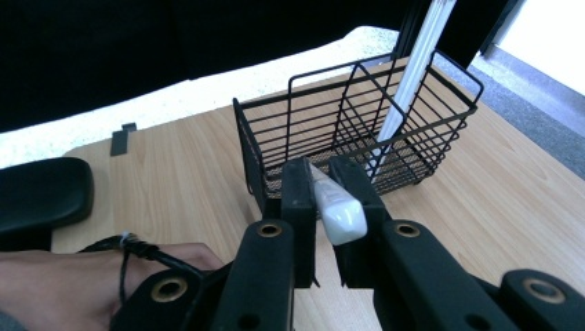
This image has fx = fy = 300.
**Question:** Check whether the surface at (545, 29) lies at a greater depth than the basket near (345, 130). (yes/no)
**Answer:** Yes.

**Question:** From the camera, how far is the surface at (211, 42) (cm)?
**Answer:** 112.6 centimeters.

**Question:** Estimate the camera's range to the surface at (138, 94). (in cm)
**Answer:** 115.5 centimeters.

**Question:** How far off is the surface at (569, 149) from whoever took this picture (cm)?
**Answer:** 124.9 centimeters.

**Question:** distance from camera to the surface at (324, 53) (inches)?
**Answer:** 59.6 inches.

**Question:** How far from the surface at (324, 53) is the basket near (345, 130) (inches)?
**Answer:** 48.4 inches.

